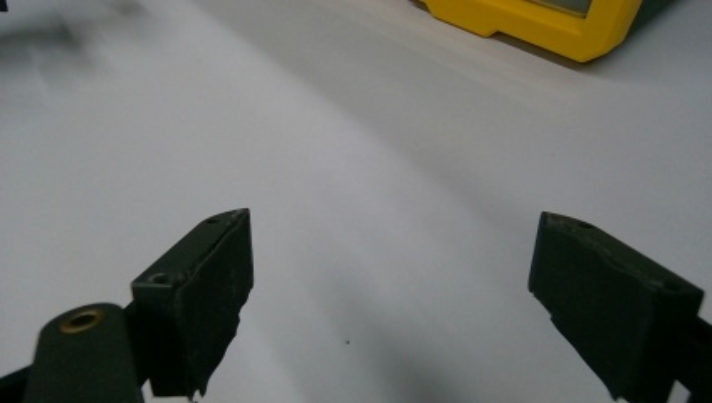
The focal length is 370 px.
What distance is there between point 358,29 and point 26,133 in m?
0.259

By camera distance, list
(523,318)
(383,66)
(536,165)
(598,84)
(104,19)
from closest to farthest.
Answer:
1. (523,318)
2. (536,165)
3. (598,84)
4. (383,66)
5. (104,19)

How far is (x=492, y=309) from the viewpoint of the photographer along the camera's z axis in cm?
14.0

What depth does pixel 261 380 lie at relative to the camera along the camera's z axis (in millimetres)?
138

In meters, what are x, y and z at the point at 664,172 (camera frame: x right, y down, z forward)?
(0.140, -0.013, 0.164)

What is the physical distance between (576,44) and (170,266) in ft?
0.758

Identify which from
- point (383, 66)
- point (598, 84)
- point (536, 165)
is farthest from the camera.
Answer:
point (383, 66)

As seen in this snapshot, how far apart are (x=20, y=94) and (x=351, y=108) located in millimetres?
290

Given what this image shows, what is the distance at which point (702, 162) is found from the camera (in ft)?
0.541

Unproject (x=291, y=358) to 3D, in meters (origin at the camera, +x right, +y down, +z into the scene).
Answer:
(-0.025, 0.061, 0.141)

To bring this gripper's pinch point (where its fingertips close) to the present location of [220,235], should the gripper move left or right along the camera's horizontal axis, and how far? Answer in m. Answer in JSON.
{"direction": "left", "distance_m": 0.038}

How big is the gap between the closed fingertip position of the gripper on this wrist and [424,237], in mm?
56

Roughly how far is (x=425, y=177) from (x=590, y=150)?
81 millimetres

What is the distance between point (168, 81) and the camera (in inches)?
10.97

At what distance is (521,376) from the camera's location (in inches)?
4.92

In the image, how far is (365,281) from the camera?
0.509 ft

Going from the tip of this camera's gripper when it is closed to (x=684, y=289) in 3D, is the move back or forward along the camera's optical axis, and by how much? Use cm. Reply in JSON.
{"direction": "back", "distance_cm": 5.1}

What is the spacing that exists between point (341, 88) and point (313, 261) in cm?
12.5

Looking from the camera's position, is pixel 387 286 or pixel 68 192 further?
pixel 68 192

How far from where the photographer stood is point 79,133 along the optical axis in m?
0.256

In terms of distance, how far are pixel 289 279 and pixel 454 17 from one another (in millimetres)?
216

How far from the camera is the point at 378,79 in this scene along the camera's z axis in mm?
238

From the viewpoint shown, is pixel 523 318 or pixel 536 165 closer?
pixel 523 318

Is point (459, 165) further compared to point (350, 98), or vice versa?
point (350, 98)

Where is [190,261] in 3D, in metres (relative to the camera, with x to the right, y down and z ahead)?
(-0.031, 0.011, 0.069)

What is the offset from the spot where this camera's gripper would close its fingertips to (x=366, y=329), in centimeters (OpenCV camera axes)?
(-0.4, 4.4, 3.1)

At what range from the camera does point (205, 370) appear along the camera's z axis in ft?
0.230
